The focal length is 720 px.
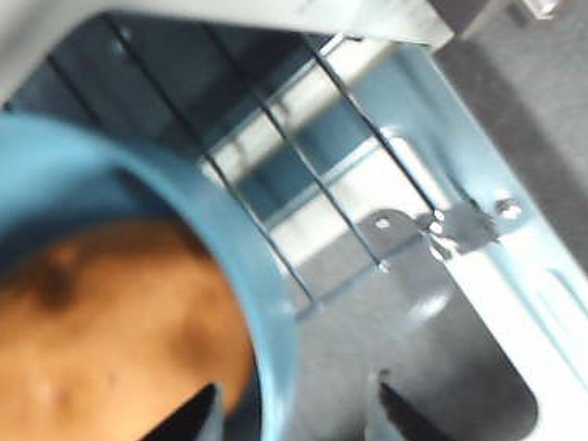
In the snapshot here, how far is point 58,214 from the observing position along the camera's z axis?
7.37 inches

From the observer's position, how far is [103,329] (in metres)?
0.161

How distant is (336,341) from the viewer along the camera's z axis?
11.53 inches

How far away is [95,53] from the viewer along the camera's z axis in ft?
0.837

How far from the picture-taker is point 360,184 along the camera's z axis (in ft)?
0.772

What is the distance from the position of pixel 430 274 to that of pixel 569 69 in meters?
0.086

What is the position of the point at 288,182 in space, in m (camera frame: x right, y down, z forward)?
(-0.002, -0.013, 0.243)

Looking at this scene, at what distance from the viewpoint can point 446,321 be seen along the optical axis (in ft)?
0.899

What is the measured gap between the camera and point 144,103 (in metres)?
0.250

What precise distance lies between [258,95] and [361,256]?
80 mm

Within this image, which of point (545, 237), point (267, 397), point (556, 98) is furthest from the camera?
point (556, 98)

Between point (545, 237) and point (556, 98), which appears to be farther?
point (556, 98)

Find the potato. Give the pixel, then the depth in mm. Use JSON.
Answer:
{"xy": [83, 369], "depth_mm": 162}

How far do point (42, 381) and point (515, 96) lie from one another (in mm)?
177

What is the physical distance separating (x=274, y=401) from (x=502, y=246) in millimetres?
102

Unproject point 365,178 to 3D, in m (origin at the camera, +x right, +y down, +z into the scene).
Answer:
(0.023, -0.014, 0.234)

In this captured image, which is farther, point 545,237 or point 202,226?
point 545,237

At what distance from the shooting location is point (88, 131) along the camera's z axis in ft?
0.502
